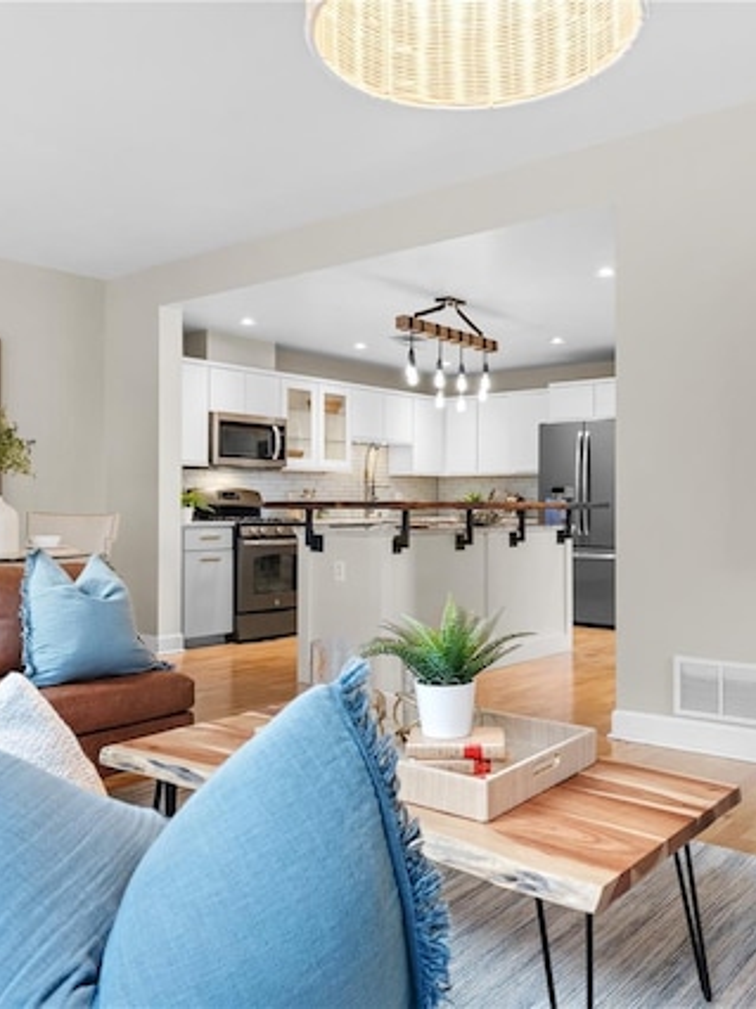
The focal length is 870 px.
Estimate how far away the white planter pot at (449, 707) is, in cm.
197.5
